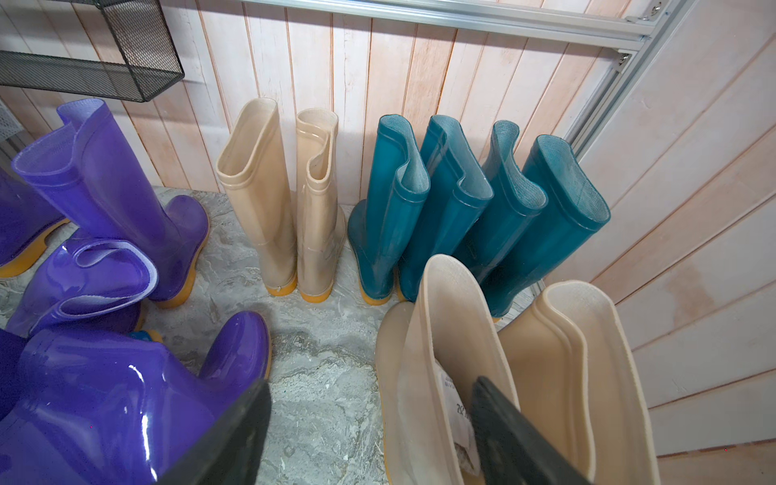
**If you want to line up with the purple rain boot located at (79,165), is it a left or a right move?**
left

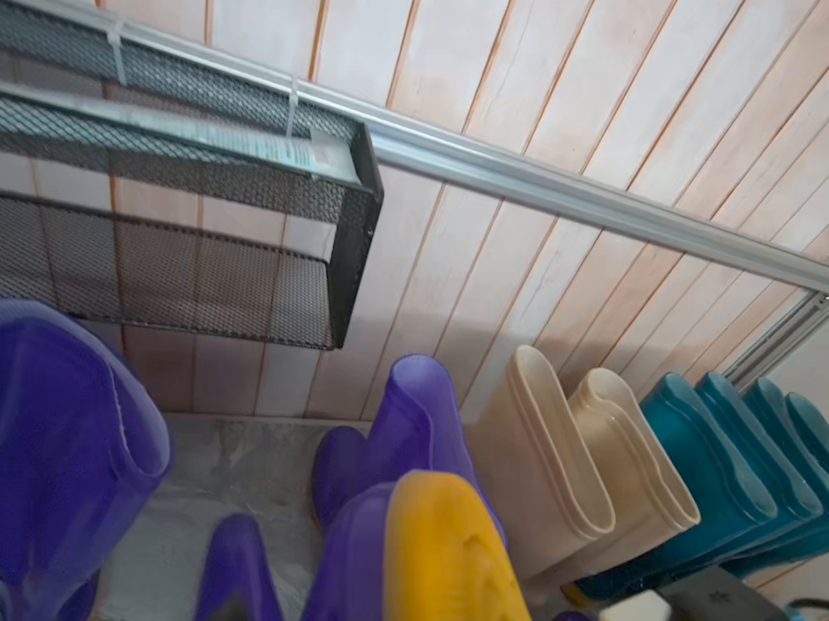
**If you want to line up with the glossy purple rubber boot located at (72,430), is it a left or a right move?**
left

